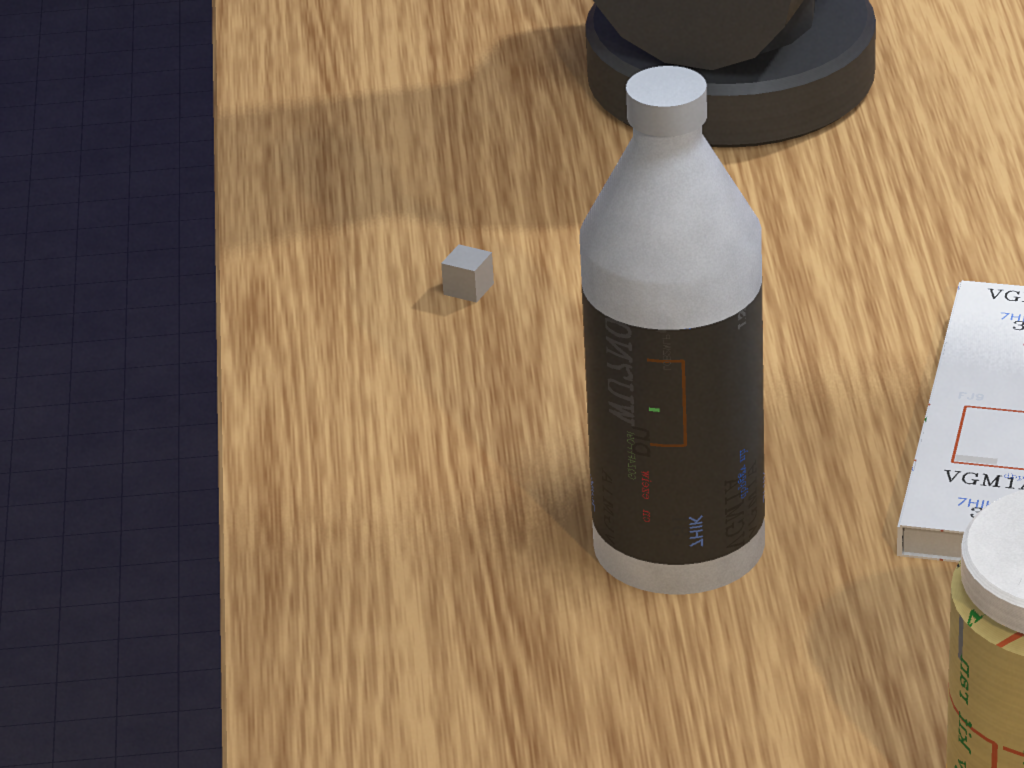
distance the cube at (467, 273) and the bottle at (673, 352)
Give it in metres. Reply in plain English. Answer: Just about 0.26 m.
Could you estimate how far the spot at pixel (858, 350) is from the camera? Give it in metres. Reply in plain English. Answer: About 1.56 m.
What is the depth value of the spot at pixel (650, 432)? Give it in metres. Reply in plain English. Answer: About 1.38 m.
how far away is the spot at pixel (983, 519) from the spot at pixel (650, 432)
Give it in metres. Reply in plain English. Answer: Straight line: 0.17 m.
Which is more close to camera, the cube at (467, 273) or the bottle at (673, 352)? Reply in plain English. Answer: The closer one is the bottle.
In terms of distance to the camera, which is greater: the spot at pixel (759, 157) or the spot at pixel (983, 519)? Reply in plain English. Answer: It would be the spot at pixel (759, 157).
